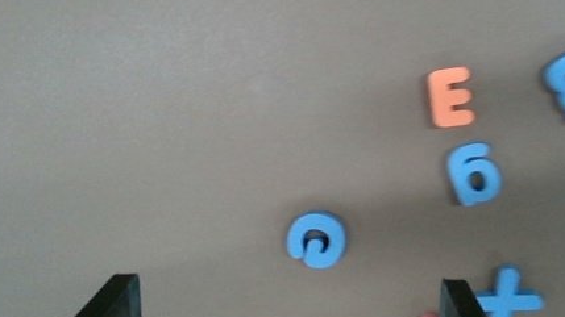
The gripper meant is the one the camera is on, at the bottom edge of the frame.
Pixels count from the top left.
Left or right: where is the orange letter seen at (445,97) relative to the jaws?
Aligning the TCP with the orange letter seen at (445,97) requires a shift to the right.
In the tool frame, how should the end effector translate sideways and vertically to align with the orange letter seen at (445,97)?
To center the orange letter seen at (445,97) on the tool axis, the gripper moves 7.7 cm right and 5.9 cm up.
